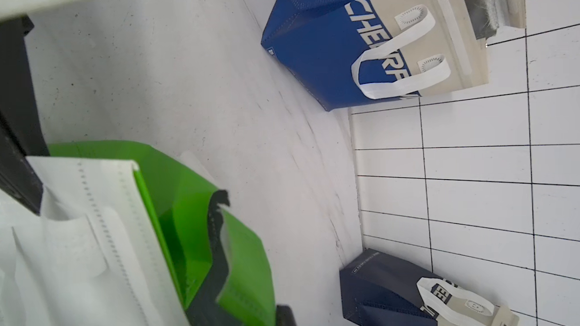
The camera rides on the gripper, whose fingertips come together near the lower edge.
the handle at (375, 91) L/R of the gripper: right
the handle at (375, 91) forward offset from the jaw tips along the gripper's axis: 0.38 m
